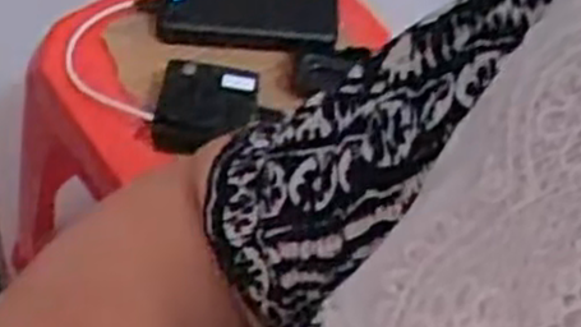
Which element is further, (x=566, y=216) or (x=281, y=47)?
(x=281, y=47)

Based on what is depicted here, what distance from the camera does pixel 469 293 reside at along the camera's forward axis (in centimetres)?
25.3

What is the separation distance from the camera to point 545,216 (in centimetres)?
24.3

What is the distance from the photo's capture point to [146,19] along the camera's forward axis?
859 millimetres

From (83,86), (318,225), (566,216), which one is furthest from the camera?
(83,86)

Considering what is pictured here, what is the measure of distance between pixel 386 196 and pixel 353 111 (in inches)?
1.51

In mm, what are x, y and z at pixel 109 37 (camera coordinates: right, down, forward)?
(-156, -109, 853)

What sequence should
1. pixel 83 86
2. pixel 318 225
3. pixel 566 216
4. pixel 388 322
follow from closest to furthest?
pixel 566 216, pixel 388 322, pixel 318 225, pixel 83 86

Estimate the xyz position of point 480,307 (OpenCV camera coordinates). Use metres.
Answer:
(0.046, 0.035, 0.249)

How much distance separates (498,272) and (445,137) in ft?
0.16

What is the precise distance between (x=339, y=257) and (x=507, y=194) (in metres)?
0.07

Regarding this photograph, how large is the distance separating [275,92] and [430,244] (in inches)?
23.54

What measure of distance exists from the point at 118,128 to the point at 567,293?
64.2 centimetres

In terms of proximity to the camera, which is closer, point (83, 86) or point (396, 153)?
point (396, 153)

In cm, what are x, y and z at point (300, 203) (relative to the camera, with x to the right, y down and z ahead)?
(0.3, 1.3, 32.5)

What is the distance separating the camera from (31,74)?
34.36 inches

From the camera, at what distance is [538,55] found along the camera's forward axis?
0.822ft

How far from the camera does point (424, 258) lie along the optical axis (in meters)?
0.27

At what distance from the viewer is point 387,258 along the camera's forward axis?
27.9 cm

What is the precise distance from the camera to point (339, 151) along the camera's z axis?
319 millimetres

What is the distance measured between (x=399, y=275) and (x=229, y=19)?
0.62 m

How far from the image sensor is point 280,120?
1.187ft

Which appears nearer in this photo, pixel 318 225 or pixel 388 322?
pixel 388 322
